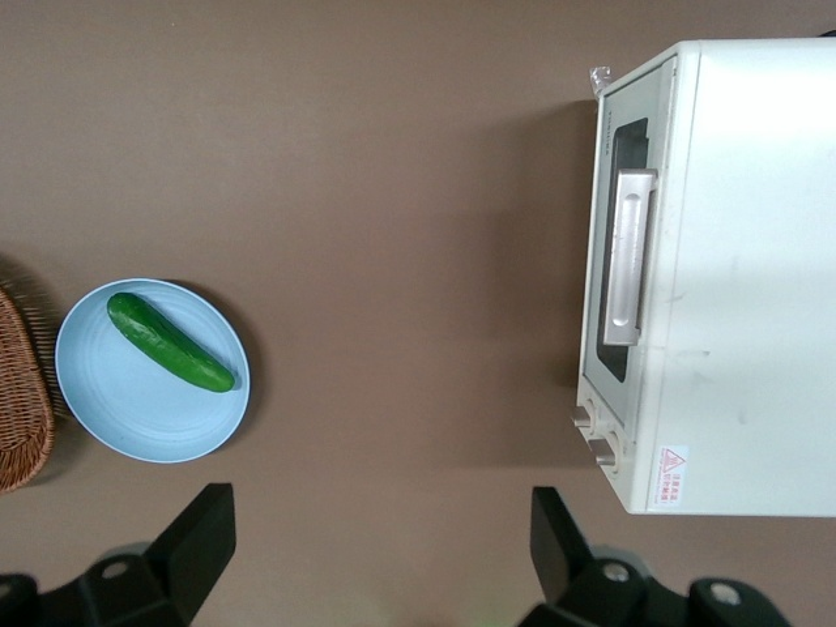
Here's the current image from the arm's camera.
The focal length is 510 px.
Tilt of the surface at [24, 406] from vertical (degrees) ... 85
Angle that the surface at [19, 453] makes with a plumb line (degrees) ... 62
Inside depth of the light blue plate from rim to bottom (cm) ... 2
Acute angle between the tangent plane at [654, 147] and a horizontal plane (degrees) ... 84
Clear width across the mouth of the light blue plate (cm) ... 21
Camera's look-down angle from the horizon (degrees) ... 76
